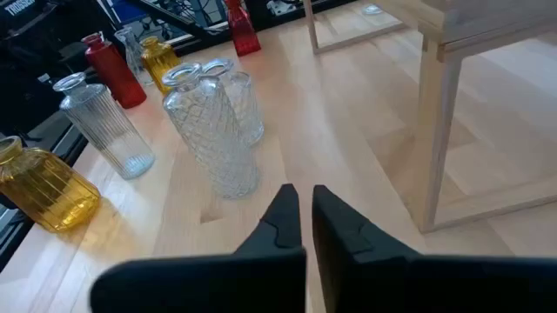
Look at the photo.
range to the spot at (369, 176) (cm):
27
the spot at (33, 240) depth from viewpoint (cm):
33
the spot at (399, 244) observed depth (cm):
6
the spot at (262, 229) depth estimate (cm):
7
